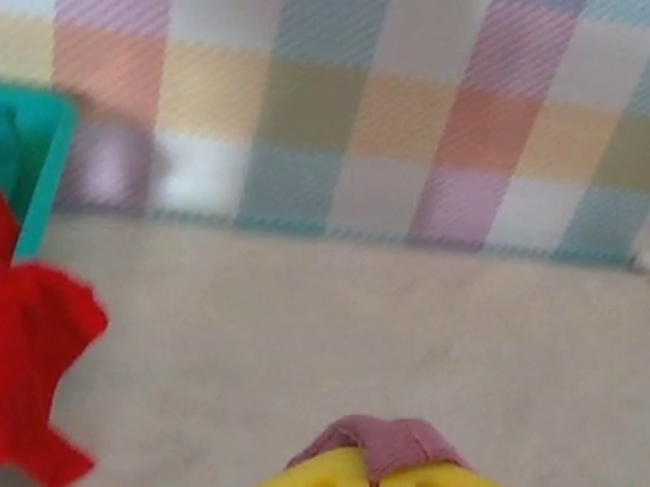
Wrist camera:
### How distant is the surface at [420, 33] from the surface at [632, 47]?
20.6 cm

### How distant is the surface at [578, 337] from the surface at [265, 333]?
29.6 cm

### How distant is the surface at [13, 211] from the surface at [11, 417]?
25.9 cm

